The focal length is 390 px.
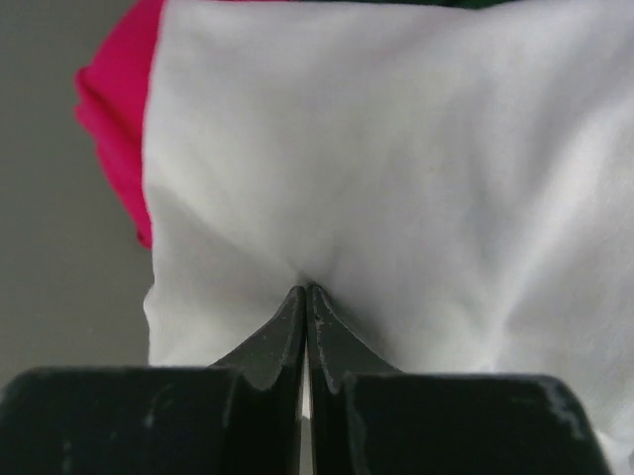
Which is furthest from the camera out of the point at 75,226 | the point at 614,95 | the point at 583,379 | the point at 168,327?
the point at 75,226

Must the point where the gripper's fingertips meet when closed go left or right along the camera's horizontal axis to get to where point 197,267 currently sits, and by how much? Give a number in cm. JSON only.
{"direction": "left", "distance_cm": 4.9}

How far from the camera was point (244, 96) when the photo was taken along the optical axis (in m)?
0.152

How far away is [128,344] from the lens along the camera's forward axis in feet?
0.947

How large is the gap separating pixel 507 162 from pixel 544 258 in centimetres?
3.7

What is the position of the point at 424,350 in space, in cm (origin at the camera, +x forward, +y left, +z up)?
(15.1, -4.2, -4.3)

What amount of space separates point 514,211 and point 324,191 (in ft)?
0.228

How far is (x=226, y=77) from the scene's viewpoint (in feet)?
0.503

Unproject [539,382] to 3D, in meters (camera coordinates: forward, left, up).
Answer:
(0.033, -0.019, -0.012)

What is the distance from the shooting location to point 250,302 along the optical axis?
0.166 metres

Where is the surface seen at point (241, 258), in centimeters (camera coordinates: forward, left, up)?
(16.4, 3.2, -0.8)

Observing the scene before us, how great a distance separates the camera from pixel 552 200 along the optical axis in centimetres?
13.4

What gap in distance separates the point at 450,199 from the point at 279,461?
0.110 metres

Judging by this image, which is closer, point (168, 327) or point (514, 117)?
point (514, 117)

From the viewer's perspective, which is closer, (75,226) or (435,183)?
(435,183)

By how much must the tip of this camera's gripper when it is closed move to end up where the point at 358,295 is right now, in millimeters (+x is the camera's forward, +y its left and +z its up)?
(3, -20, -1)

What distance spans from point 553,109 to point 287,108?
0.093 meters

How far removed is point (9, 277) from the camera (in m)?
0.298

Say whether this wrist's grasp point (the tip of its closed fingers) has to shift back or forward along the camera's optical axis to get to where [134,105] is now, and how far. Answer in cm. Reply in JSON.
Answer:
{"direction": "forward", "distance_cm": 2.0}

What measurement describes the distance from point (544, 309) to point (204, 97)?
15.5 cm

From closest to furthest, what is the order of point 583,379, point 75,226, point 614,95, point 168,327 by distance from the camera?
point 614,95, point 583,379, point 168,327, point 75,226

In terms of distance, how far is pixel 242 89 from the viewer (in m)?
0.152

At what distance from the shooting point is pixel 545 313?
0.143m

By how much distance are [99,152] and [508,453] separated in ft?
0.681

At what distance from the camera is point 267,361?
3.09 inches

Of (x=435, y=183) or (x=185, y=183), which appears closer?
(x=435, y=183)

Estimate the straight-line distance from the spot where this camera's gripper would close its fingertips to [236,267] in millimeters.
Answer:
36
